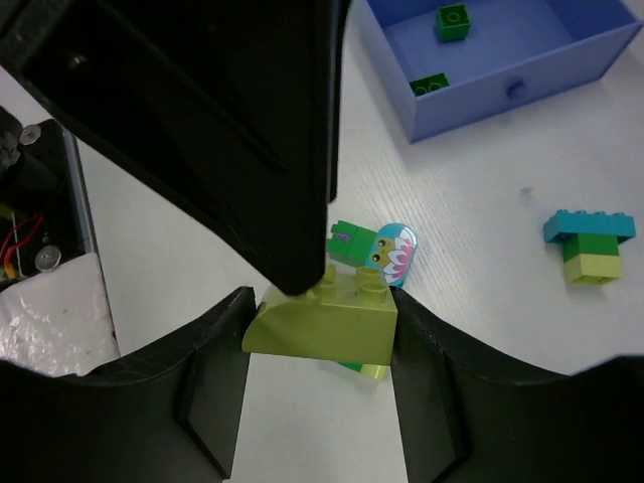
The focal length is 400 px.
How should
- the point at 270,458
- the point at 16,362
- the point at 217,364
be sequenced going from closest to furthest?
1. the point at 217,364
2. the point at 270,458
3. the point at 16,362

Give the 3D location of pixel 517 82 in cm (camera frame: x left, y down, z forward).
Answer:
(-19.3, -15.3, 38.1)

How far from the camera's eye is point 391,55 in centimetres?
38.7

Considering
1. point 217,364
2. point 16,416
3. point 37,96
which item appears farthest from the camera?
point 217,364

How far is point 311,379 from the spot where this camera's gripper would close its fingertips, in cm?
23.8

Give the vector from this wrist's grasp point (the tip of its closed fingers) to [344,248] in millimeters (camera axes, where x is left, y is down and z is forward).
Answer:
(-24, -13, 217)

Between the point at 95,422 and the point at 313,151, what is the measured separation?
0.221ft

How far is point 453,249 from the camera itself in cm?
38.5

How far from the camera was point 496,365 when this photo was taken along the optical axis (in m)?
0.074

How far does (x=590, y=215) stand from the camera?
1.142ft

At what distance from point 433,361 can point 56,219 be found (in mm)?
487

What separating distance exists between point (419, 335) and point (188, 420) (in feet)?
0.177

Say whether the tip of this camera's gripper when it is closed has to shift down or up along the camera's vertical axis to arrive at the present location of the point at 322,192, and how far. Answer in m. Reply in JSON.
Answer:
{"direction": "up", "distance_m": 0.032}

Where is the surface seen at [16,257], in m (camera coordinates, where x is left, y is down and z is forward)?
(0.336, 0.019, 0.435)

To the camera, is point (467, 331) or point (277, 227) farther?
point (467, 331)

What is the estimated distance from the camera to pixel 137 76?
8.3 centimetres

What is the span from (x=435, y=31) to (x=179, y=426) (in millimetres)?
513

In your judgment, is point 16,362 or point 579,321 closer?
point 579,321

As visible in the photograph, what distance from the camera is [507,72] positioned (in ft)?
1.186

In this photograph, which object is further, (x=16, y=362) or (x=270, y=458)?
(x=16, y=362)

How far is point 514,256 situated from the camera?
1.232 feet

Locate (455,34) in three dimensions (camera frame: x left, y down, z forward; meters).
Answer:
(-0.157, -0.235, 0.450)

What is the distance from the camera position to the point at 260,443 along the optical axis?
0.349 m

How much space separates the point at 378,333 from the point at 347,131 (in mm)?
356

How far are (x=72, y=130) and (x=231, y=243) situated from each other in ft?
0.143

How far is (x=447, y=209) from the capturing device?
39.9 centimetres

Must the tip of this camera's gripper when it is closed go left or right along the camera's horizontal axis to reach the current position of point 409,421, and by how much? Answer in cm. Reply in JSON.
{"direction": "right", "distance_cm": 2.4}
